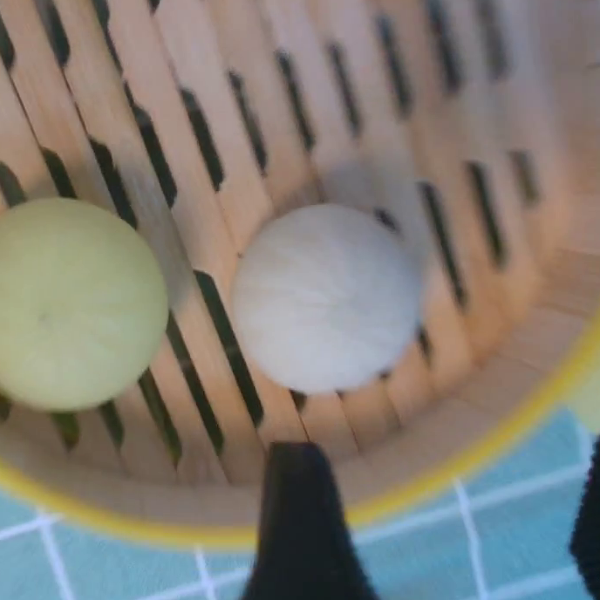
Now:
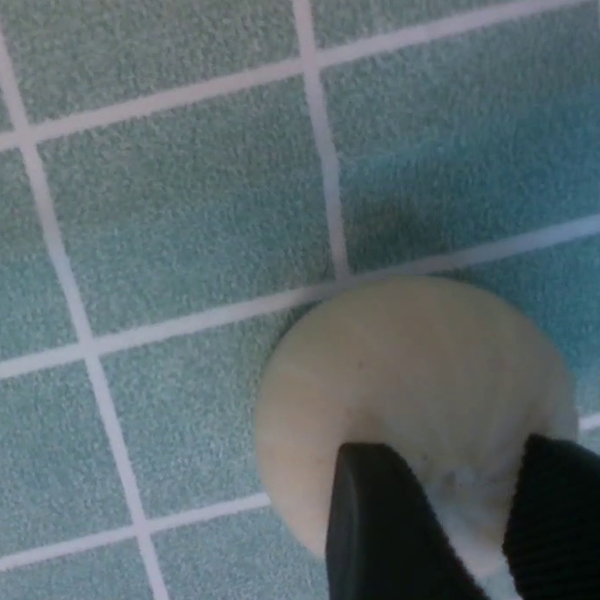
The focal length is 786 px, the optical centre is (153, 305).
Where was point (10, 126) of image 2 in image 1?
out of view
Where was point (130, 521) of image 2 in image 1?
out of view
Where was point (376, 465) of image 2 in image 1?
on the gripper
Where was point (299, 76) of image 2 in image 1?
out of view
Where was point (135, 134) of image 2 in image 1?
out of view
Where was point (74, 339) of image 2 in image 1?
out of view
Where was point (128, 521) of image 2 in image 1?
out of view
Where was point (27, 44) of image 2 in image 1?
out of view
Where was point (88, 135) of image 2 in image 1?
out of view
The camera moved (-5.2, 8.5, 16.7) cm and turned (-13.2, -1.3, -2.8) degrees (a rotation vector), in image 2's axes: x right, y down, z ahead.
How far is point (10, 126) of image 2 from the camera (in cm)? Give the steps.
Match in image 1: out of view, so can't triangulate
Estimated depth ≈ 12.9 cm
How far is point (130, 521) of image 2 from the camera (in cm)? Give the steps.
Match in image 1: out of view, so can't triangulate
Estimated depth ≈ 15.7 cm
